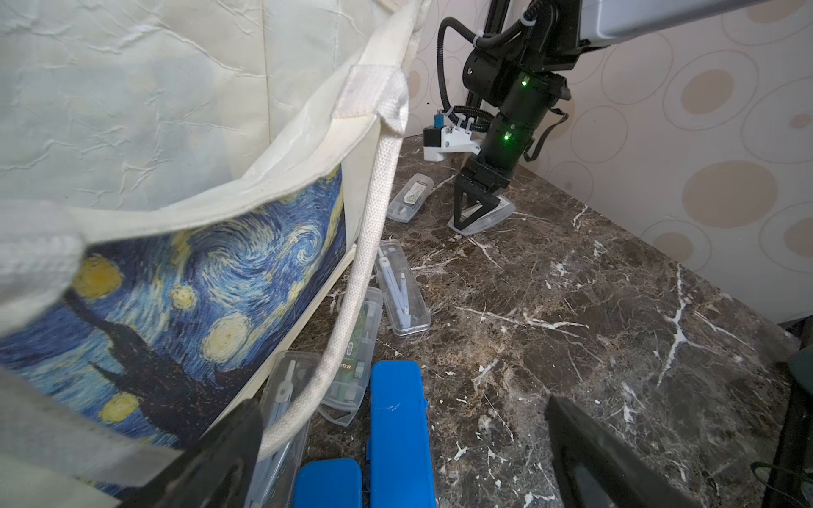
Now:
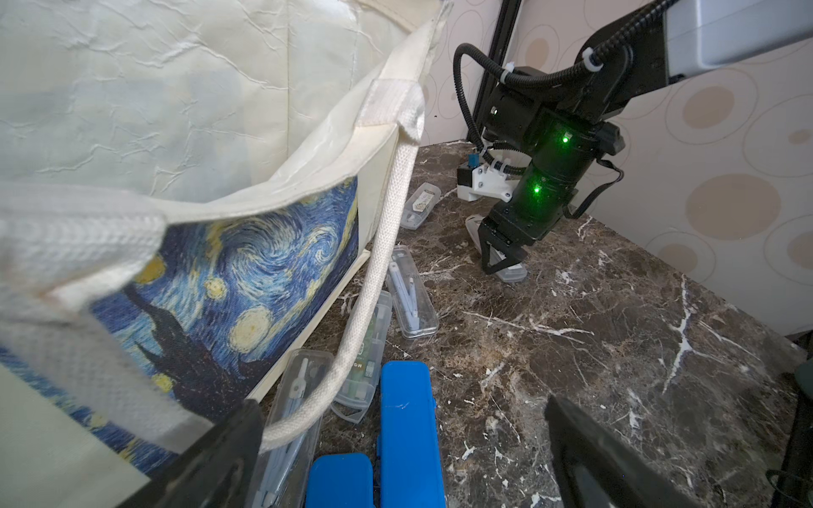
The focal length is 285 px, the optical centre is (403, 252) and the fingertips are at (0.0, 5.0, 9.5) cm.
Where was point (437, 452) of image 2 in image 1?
[429, 454]
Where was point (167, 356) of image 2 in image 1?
[130, 373]
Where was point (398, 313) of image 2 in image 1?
[389, 311]
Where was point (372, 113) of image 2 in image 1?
[350, 103]
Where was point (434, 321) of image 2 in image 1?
[426, 318]
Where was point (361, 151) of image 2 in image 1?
[337, 146]
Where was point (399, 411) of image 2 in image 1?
[390, 412]
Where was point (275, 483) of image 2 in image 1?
[260, 492]
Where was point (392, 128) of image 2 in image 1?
[371, 120]
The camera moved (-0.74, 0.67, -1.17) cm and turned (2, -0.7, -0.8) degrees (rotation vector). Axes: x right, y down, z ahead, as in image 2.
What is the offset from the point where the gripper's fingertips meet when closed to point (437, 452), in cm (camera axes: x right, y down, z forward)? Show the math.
Match in image 1: (429, 454)
Lens distortion: small
With the camera's turn undone = (429, 454) rotated by (-2, 0.7, 0.8) degrees = (430, 470)
Parallax in y = 470 − 452 = 18 px
Pixels from centre = 470 − 252 = 218 px
Depth = (focal length × move down − pixels from centre × move ahead) / parallax = (285 × 0.67 − 218 × (-1.17)) / 18 = (190.95 − (-255.06)) / 18 = 446.01 / 18 = 24.8 cm
Right of the camera ≈ 3.0 cm
Down from the camera ≈ 16.3 cm
From the fingertips = (right, down, depth) − fingertips = (3.0, 16.3, 24.8) − (0.0, 5.0, 9.5) = (3.0, 11.3, 15.3) cm
If I closed now, would that point be between the fingertips? no
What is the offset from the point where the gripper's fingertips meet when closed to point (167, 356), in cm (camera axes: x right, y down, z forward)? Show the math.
Match in image 1: (130, 373)
Lens distortion: small
With the camera's turn undone = (130, 373) rotated by (-2, 0.7, 0.8) degrees = (131, 380)
Parallax in x = 131 − 167 = -36 px
Pixels from centre = 131 − 403 = -272 px
Depth = (focal length × move right − pixels from centre × move ahead) / parallax = (285 × (-0.74) − (-272) × (-1.17)) / (-36) = (-210.9 − 318.24) / (-36) = -529.14 / (-36) = 14.7 cm
Right of the camera ≈ -12.2 cm
Down from the camera ≈ 5.0 cm
From the fingertips = (right, down, depth) − fingertips = (-12.2, 5.0, 14.7) − (0.0, 5.0, 9.5) = (-12.2, 0.0, 5.2) cm
If I closed now, would that point be between the fingertips? no
